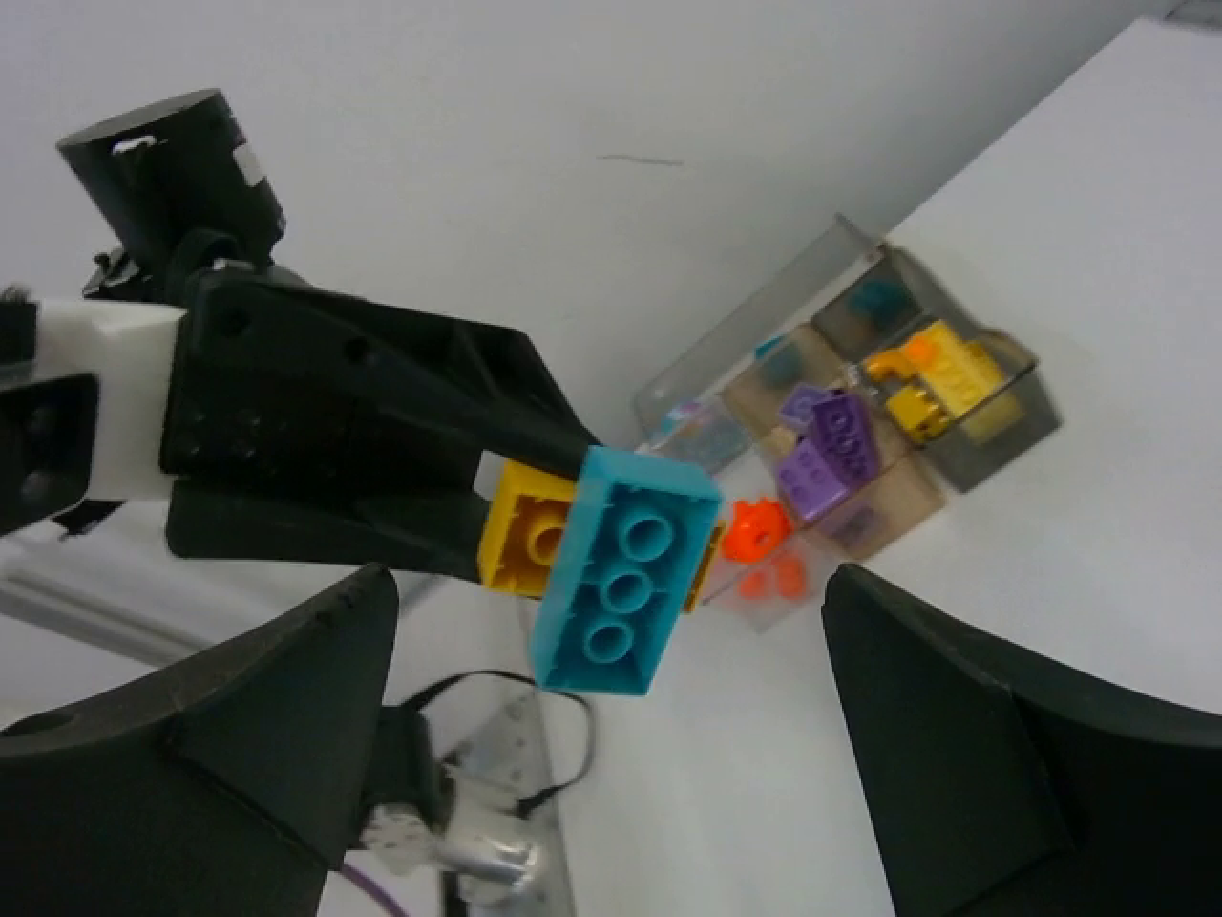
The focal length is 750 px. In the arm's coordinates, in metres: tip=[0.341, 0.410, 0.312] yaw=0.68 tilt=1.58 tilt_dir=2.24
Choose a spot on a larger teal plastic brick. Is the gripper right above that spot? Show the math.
Larger teal plastic brick: at (642, 516)
Where the gripper would land: (1043, 891)
Gap right in the image ~ -0.005 m
Gap up in the image ~ 0.029 m
Image right, in the arm's axes = (cos(yaw), sin(yaw)) = (cos(0.68), sin(0.68)) = (0.778, 0.629)
Image up, in the arm's axes = (-sin(yaw), cos(yaw)) = (-0.629, 0.778)
Move = gap right * image right + gap up * image up = -0.005 * (0.778, 0.629) + 0.029 * (-0.629, 0.778) = (-0.022, 0.019) m
Target = tip + move = (0.341, 0.410) + (-0.022, 0.019) = (0.319, 0.429) m
Length of the move = sqrt((-0.022)**2 + 0.019**2) = 0.029 m
Lined up (within 0.02 m)? 0.029 >= 0.02, so no
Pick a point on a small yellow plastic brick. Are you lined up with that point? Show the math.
Small yellow plastic brick: at (520, 543)
Where the gripper would land: (1043, 891)
Gap right in the image ~ -0.046 m
Gap up in the image ~ 0.041 m
Image right, in the arm's axes = (cos(yaw), sin(yaw)) = (cos(0.68), sin(0.68)) = (0.778, 0.629)
Image up, in the arm's axes = (-sin(yaw), cos(yaw)) = (-0.629, 0.778)
Move = gap right * image right + gap up * image up = -0.046 * (0.778, 0.629) + 0.041 * (-0.629, 0.778) = (-0.062, 0.003) m
Target = tip + move = (0.341, 0.410) + (-0.062, 0.003) = (0.279, 0.413) m
Length of the move = sqrt((-0.062)**2 + 0.003**2) = 0.062 m
Lined up (within 0.02 m)? 0.062 >= 0.02, so no
